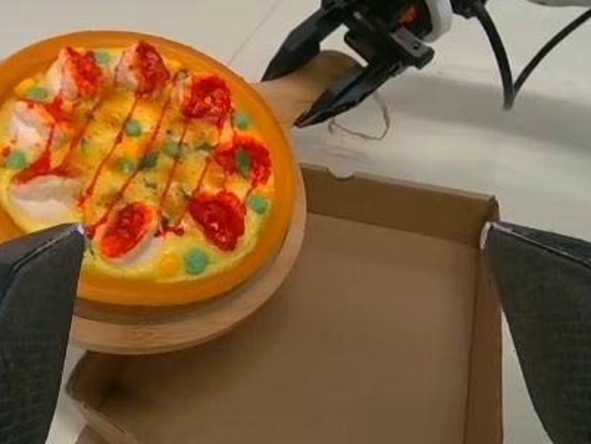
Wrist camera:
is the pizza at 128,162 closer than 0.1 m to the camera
no
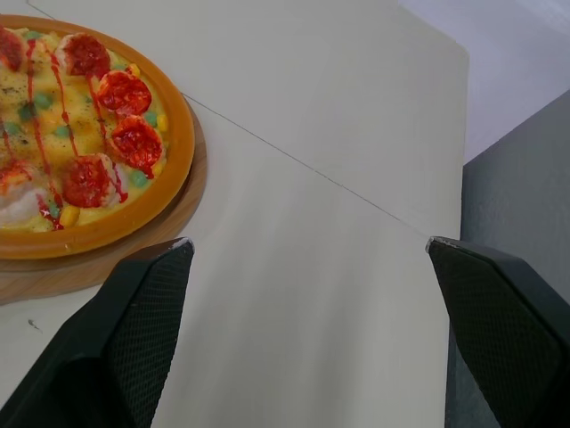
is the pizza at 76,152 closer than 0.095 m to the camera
no
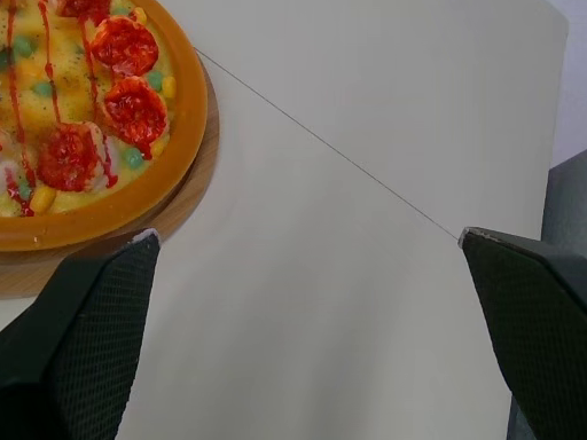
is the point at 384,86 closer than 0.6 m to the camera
yes
